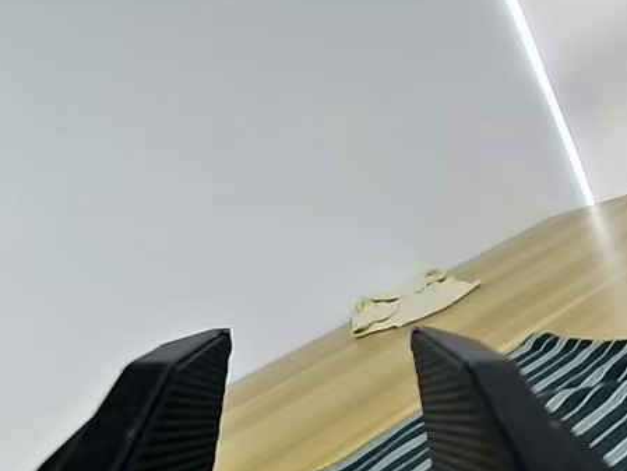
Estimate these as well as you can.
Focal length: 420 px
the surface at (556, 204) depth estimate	98 centimetres
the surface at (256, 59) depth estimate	77 centimetres
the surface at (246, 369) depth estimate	73 centimetres
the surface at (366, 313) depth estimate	77 centimetres
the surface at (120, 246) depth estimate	67 centimetres
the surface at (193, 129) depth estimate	72 centimetres
